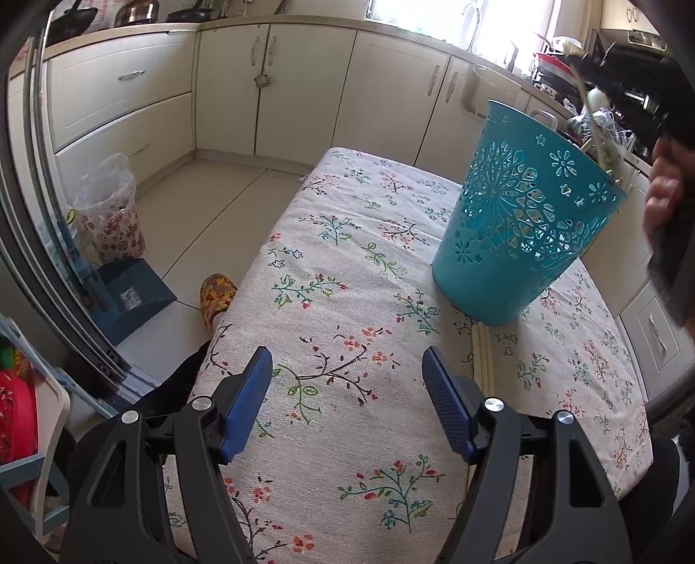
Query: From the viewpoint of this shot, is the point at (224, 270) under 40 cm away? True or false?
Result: false
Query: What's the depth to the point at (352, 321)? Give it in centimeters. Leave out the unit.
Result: 17.9
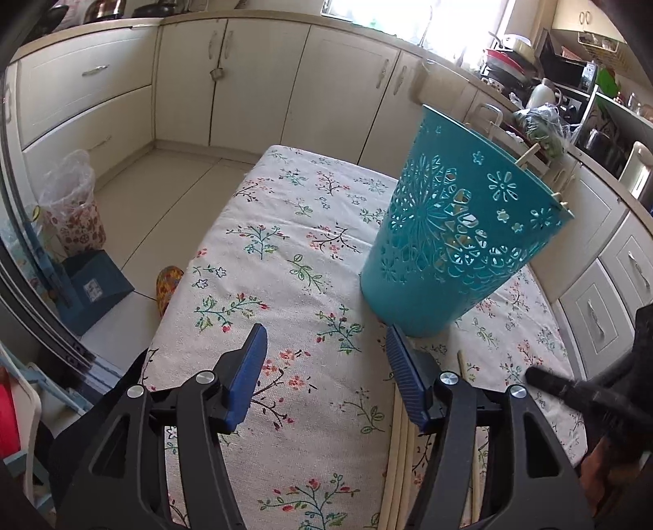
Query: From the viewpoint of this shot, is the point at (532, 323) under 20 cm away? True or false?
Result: false
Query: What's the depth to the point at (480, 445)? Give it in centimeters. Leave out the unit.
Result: 13.6
